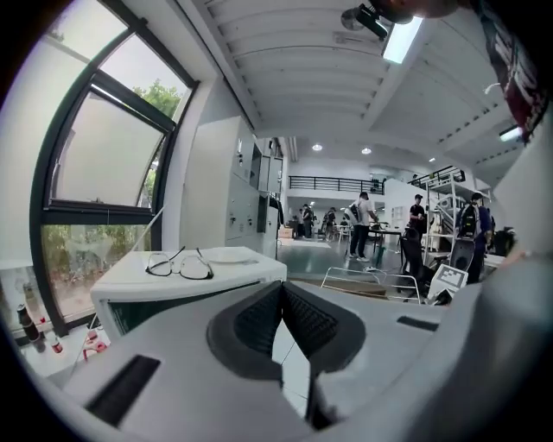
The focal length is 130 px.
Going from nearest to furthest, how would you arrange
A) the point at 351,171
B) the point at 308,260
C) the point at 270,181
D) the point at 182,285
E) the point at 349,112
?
the point at 182,285
the point at 270,181
the point at 349,112
the point at 308,260
the point at 351,171

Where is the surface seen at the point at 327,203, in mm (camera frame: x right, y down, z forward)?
(2052, -590, 5199)

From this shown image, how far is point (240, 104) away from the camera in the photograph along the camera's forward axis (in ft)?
4.81

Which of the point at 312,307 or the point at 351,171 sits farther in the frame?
the point at 351,171

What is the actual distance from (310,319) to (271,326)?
33 millimetres

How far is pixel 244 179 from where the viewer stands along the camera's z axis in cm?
98.3

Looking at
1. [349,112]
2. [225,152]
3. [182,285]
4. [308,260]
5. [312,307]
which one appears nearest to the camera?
[312,307]

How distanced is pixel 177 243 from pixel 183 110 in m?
1.24

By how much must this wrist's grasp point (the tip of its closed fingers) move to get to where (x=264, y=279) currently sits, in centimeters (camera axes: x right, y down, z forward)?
(-4.0, 9.2, 17.7)

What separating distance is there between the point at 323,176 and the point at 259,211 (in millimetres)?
4668

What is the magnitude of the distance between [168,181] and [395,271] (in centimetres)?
353.9

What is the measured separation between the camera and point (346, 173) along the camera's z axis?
5.05 metres

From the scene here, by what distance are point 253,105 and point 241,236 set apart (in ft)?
6.60

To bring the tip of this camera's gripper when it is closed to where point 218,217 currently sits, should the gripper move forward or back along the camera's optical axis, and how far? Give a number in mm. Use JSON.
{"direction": "forward", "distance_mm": 674}

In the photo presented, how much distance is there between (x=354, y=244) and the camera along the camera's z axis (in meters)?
2.88

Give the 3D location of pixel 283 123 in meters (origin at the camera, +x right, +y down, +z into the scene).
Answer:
(0.094, -1.647, 1.977)

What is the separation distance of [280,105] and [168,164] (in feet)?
5.96

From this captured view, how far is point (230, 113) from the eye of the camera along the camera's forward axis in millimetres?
1297

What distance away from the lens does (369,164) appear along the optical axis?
482.2 cm

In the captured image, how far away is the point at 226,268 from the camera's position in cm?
27.1

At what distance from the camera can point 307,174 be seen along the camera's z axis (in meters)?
5.32

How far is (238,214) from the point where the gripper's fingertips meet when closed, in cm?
89.4

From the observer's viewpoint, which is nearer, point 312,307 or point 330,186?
point 312,307

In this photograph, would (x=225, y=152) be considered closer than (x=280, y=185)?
Yes

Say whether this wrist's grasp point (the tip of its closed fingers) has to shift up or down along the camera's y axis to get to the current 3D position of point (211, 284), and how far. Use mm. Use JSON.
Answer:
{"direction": "down", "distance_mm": 70}

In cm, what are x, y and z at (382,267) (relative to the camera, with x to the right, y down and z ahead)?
(208.3, 100.1, 211.6)

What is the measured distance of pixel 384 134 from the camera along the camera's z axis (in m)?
1.64
